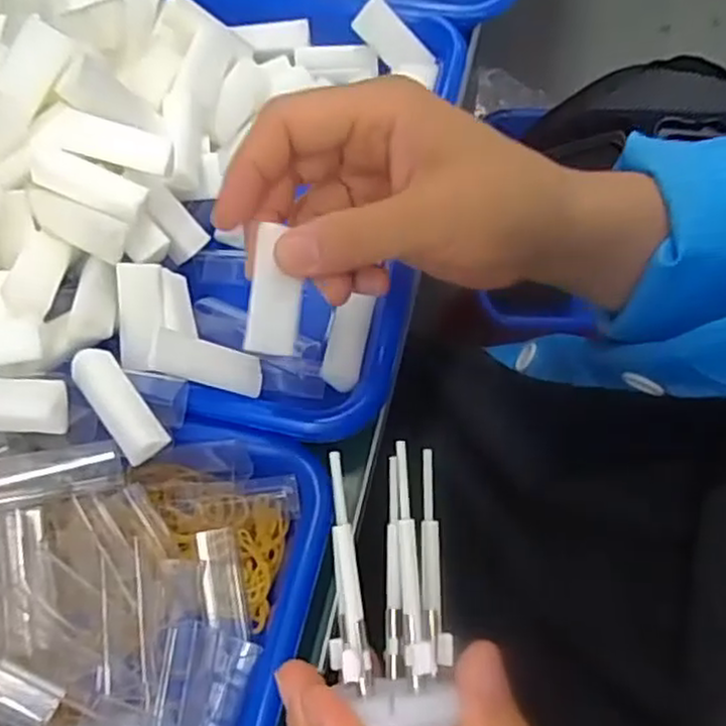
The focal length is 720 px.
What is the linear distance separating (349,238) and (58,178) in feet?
0.456

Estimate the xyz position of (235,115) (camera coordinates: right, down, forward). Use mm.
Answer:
(-65, -125, 379)

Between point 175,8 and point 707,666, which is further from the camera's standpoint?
point 175,8

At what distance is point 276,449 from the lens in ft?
0.991

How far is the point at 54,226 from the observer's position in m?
0.315

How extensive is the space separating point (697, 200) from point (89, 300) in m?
0.253

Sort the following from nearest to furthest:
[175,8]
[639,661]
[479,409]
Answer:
[639,661] < [175,8] < [479,409]

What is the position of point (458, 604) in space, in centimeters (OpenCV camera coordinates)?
(5.6, 14.2, 41.3)

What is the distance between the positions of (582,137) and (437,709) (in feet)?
2.145

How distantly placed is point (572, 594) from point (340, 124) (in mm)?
271

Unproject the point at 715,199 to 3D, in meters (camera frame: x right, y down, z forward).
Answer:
(0.141, -0.065, 0.294)

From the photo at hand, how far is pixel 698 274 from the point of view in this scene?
0.293 metres

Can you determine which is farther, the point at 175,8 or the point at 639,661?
the point at 175,8

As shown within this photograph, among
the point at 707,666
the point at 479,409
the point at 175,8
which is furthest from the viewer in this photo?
the point at 479,409

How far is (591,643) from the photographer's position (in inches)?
14.19

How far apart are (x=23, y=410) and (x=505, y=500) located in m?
0.274

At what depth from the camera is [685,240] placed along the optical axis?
286mm

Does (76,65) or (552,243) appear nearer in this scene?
(552,243)

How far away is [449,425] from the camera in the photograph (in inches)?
18.23

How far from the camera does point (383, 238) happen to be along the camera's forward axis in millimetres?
254

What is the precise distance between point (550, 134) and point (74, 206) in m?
0.526

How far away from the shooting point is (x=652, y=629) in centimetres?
34.0

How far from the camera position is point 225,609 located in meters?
0.292
